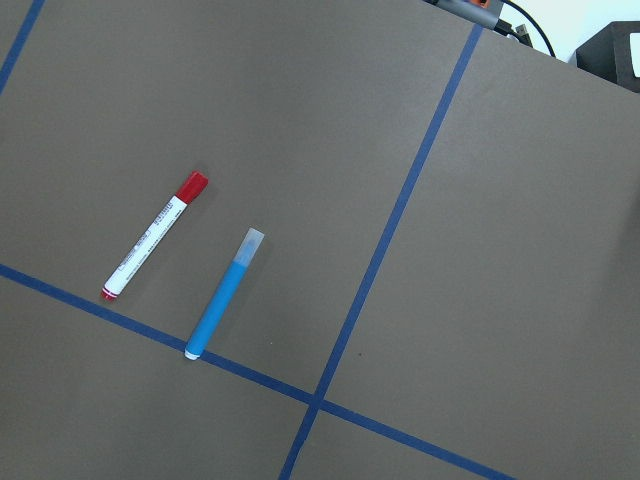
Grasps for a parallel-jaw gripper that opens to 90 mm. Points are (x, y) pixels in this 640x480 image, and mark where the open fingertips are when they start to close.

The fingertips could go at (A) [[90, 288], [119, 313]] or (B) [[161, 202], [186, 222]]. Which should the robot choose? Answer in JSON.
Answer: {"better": "B", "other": "slips"}

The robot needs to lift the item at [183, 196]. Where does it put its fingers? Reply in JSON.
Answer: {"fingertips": [[140, 224], [171, 247]]}

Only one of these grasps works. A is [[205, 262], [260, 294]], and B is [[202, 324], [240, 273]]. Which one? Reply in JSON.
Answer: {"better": "A", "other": "too_narrow"}

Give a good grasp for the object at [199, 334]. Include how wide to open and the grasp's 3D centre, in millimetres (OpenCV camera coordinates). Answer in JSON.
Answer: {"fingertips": [[207, 283], [242, 302]], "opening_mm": 38, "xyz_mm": [-90, 52, 435]}

